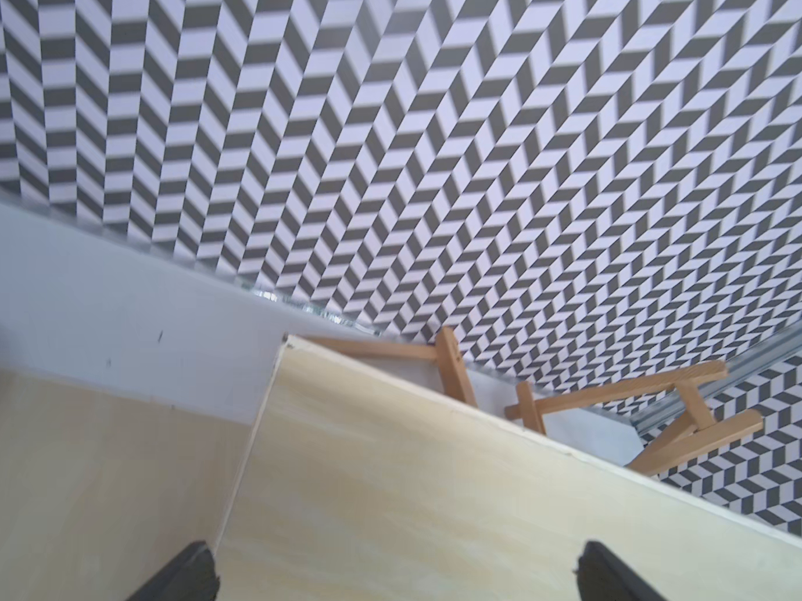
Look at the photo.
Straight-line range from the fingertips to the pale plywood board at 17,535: 31.3 cm.
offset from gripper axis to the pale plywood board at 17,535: Left 24.3 cm, then down 15.8 cm.
